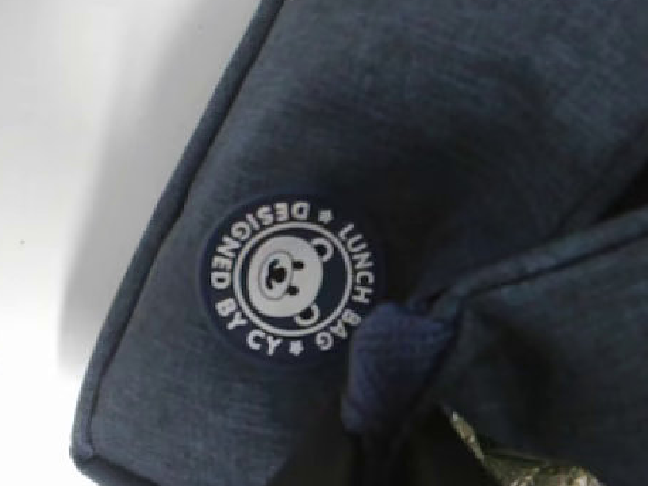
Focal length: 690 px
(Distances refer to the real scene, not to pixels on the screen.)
how far the point at (392, 36) from the point at (74, 65)
10.0 centimetres
Figure out whether the point at (55, 248) or the point at (409, 58) is nearer the camera.
the point at (409, 58)
By how much does the camera's distance to the point at (74, 65) exceed its distance to the point at (320, 224)?
5.0 centimetres
Given 9 centimetres, is the point at (392, 36) nearer the camera than that?
no
What's the spatial distance between the point at (320, 224) and the point at (409, 58)?
4.2 centimetres
Find the depth of the point at (460, 78).
15.0 centimetres
Need depth of the point at (545, 145) from the camera.
14.4 centimetres
